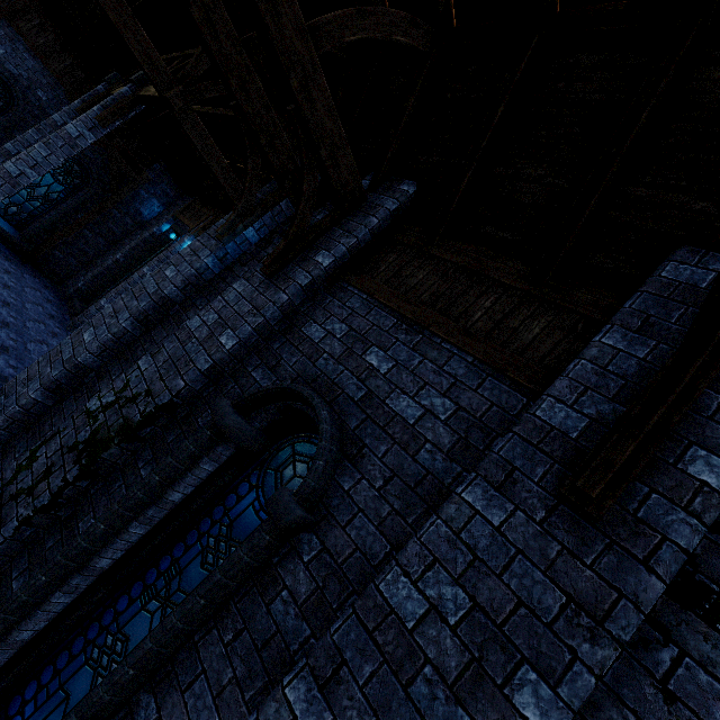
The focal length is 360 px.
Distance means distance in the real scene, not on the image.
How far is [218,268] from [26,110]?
48.3ft

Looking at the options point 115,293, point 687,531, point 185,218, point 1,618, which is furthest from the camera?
point 185,218

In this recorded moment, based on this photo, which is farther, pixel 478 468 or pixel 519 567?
pixel 478 468

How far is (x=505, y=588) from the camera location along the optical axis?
1952 millimetres

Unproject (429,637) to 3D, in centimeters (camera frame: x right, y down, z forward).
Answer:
(37, 150, 195)

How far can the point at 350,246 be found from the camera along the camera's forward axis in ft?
14.5

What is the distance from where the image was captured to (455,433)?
2.84m

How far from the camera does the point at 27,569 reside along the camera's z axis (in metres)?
3.54

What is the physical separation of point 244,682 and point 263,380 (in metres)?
2.47

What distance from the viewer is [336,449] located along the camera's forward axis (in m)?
3.04

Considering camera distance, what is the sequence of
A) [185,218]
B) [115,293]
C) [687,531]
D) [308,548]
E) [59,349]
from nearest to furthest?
[687,531] → [308,548] → [59,349] → [115,293] → [185,218]

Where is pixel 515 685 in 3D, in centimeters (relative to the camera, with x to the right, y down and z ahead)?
(75, 156, 173)

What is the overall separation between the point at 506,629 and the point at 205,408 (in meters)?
3.37

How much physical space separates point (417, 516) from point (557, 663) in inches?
41.8

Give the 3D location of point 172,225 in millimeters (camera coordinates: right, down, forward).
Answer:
(-8244, -5917, 15844)

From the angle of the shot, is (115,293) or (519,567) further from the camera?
(115,293)

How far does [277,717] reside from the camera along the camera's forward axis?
1.97 meters

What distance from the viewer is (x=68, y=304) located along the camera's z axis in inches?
600

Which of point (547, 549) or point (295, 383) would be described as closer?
point (547, 549)

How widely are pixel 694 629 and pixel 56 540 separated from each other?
16.8 ft

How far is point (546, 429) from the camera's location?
7.72 ft

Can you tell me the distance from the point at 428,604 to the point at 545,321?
238 centimetres

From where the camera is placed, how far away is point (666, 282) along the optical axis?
265 centimetres
